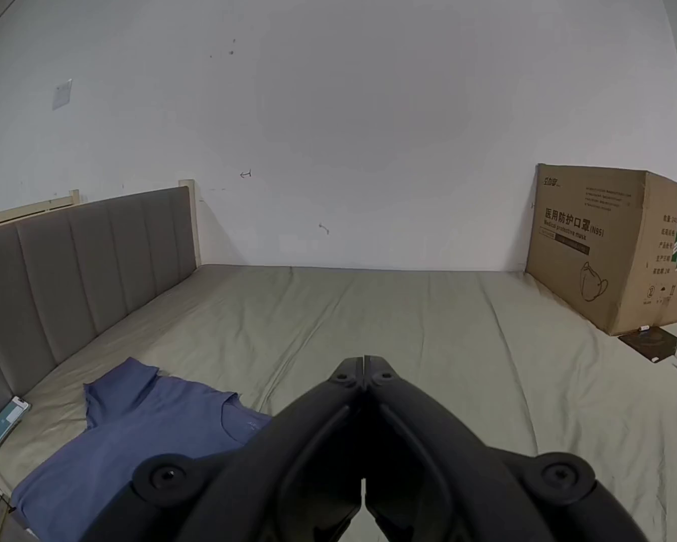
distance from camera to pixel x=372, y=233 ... 1.147 m
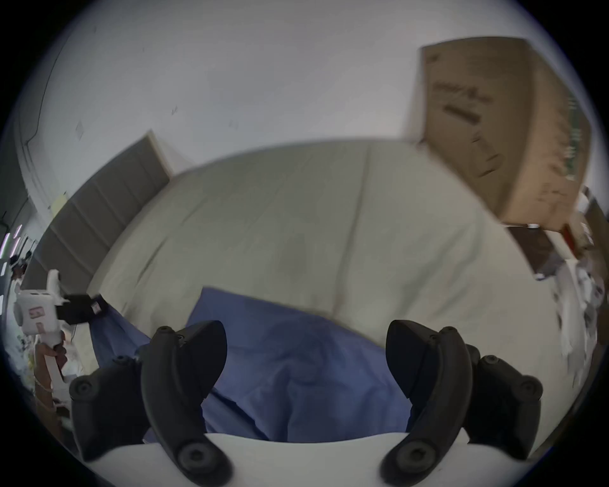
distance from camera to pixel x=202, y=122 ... 0.707 m
